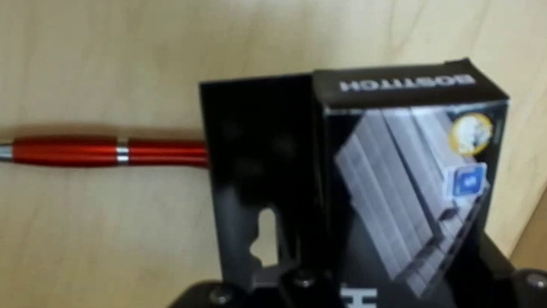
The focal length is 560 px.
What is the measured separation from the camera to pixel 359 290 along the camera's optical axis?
13.9 cm

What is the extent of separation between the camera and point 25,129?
0.218 meters

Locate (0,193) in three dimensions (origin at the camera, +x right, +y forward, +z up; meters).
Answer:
(-0.109, 0.225, -0.016)

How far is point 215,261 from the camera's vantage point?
0.832ft

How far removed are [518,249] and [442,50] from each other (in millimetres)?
115

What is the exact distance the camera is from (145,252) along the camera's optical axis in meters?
0.246

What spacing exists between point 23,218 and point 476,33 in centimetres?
20.2

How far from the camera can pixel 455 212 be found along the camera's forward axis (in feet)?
0.434

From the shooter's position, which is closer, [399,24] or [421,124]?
[421,124]

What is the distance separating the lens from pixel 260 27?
219 mm

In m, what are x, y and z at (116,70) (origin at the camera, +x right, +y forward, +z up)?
(-0.059, 0.216, 0.031)

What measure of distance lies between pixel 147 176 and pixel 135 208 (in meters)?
0.016

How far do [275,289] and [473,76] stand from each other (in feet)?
0.223

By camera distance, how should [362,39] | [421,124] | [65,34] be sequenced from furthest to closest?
1. [362,39]
2. [65,34]
3. [421,124]

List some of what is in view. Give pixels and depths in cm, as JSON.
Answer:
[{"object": "red pen", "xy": [89, 152], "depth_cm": 21.6}, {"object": "black Bostitch box", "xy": [413, 181], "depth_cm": 12.8}, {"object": "drawer", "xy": [20, 296], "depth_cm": 24.4}]

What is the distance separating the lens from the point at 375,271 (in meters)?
0.137

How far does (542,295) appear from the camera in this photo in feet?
0.389
